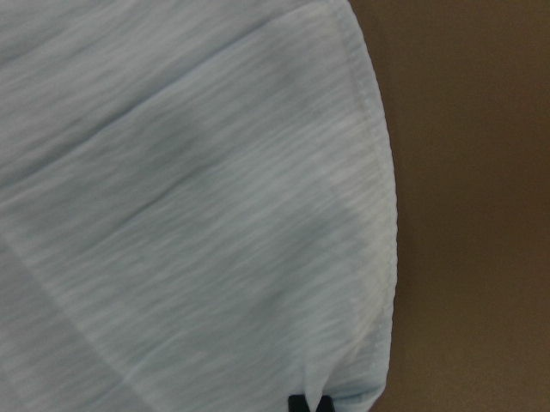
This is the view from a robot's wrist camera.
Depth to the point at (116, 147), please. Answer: Roughly 14.3 centimeters from the viewpoint.
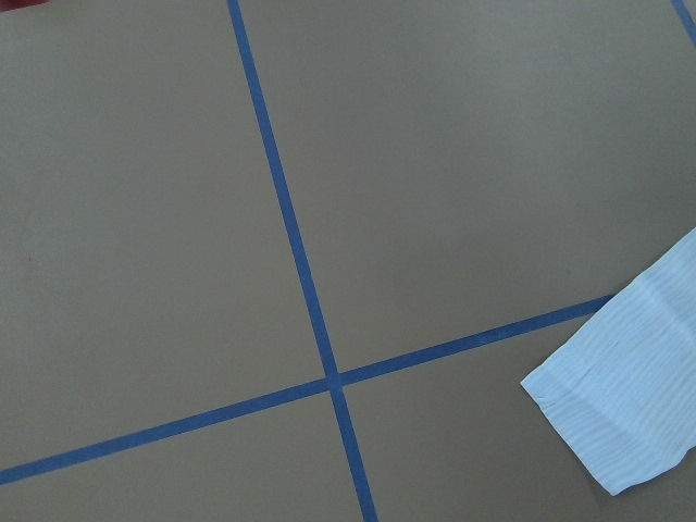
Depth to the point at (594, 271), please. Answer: Roughly 40.9 centimeters from the viewpoint.
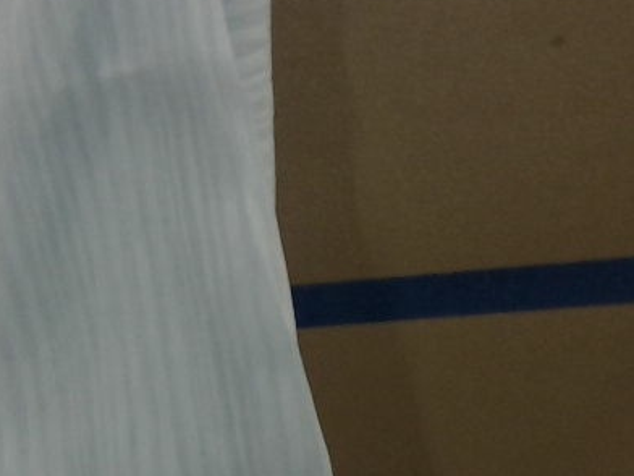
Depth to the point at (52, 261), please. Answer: Roughly 16.3 centimeters from the viewpoint.
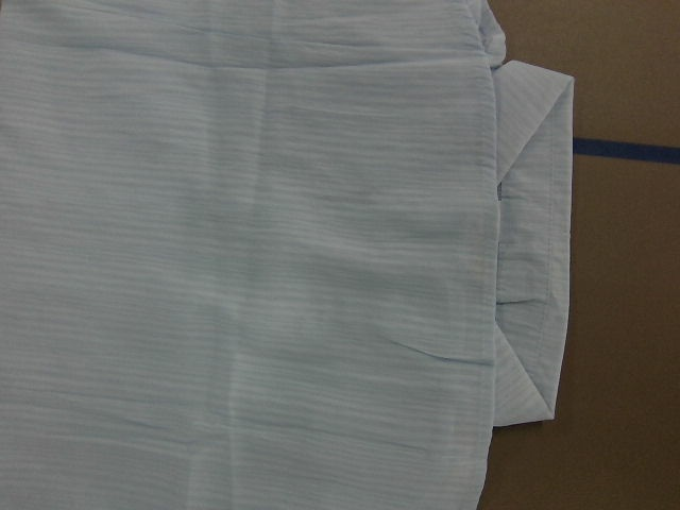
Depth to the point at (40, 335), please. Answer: Roughly 32.2 centimeters from the viewpoint.
